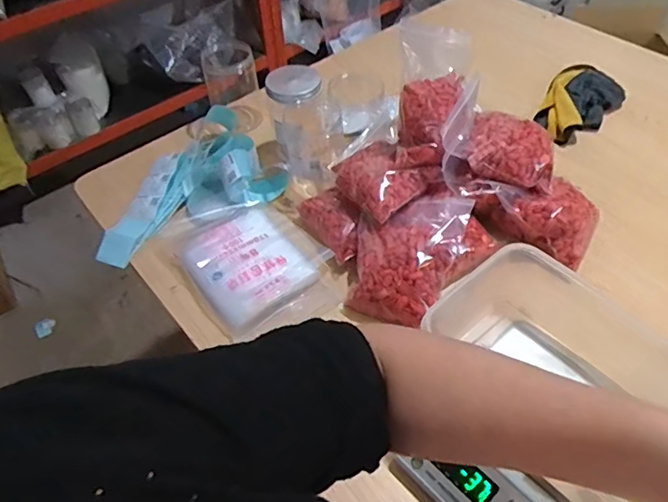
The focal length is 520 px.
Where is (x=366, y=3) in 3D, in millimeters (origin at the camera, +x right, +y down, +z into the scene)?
(146, -1129, 2364)

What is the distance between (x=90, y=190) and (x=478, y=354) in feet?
3.412

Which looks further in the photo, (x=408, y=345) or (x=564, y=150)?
(x=564, y=150)

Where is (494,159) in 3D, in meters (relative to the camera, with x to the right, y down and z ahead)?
(0.242, -0.137, 0.780)

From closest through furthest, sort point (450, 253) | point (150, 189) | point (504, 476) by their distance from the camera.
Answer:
1. point (504, 476)
2. point (450, 253)
3. point (150, 189)

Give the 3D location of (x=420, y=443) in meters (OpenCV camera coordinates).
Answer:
(0.054, 0.120, 0.325)

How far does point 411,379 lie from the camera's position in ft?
1.062

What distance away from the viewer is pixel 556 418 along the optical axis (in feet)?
0.885

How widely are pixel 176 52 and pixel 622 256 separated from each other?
73.04 inches

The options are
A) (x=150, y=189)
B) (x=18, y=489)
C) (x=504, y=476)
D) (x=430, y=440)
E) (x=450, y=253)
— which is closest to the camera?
(x=18, y=489)

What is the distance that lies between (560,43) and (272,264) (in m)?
0.956

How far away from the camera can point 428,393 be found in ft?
1.029

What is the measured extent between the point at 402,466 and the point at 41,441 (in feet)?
1.606

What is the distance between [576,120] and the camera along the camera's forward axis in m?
1.002

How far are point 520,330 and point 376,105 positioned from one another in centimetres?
46.3

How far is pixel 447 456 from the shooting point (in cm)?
32.2

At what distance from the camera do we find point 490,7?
1.300 metres

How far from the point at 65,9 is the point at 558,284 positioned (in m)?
2.454

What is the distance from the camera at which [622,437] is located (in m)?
0.252

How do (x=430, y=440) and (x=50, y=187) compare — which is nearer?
(x=430, y=440)

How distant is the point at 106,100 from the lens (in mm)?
2401

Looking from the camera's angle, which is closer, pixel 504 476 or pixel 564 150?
pixel 504 476

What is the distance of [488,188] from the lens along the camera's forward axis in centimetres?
80.1
